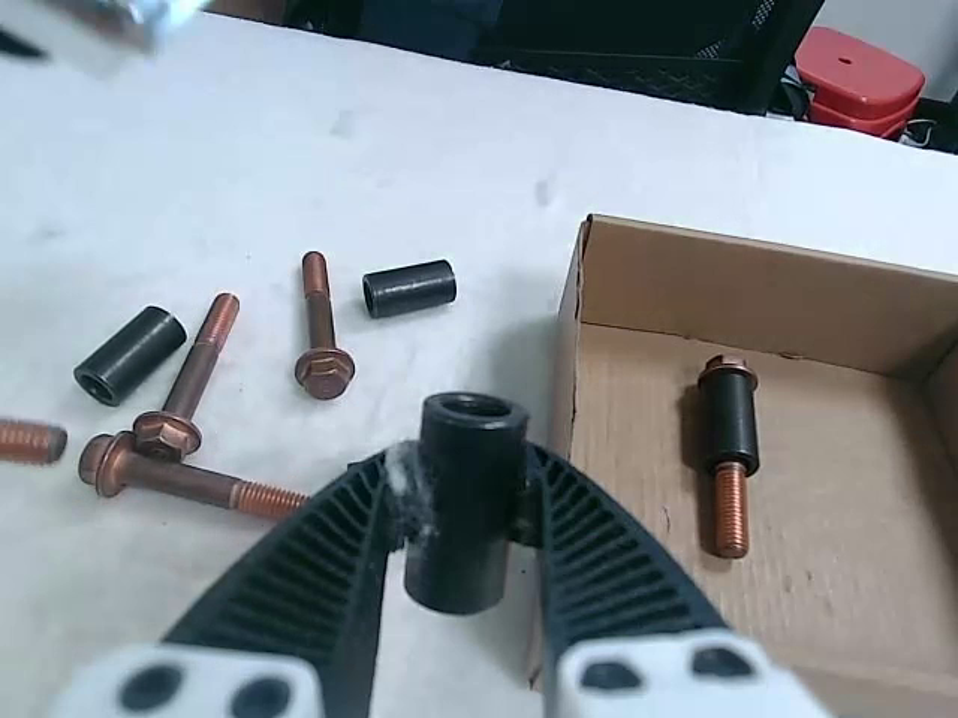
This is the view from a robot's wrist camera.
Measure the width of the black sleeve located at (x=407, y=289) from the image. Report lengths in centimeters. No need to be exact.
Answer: approximately 2 centimeters
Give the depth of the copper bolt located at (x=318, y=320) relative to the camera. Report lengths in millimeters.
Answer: approximately 255 millimeters
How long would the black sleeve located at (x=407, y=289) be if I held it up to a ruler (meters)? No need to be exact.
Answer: approximately 0.04 meters
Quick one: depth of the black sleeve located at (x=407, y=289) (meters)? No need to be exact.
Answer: approximately 0.26 meters
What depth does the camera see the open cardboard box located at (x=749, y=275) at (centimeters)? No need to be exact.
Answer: approximately 25 centimeters
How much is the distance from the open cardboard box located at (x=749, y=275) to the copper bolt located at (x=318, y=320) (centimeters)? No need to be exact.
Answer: approximately 16 centimeters
